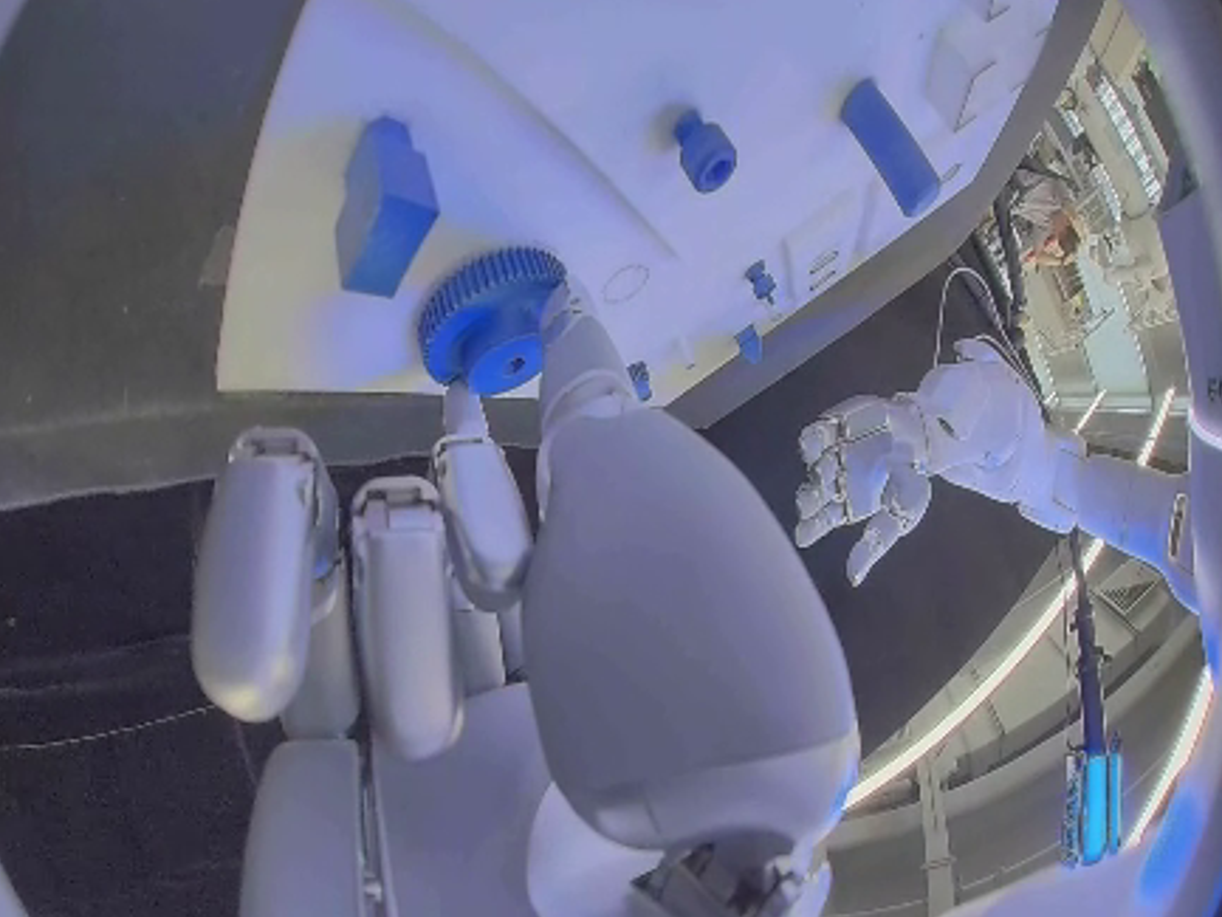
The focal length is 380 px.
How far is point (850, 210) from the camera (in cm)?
17.4
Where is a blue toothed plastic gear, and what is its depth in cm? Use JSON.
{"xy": [481, 325], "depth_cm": 11.9}
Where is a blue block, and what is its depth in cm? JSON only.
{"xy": [390, 207], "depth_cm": 5.7}
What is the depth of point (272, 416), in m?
0.123
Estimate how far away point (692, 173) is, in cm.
8.0
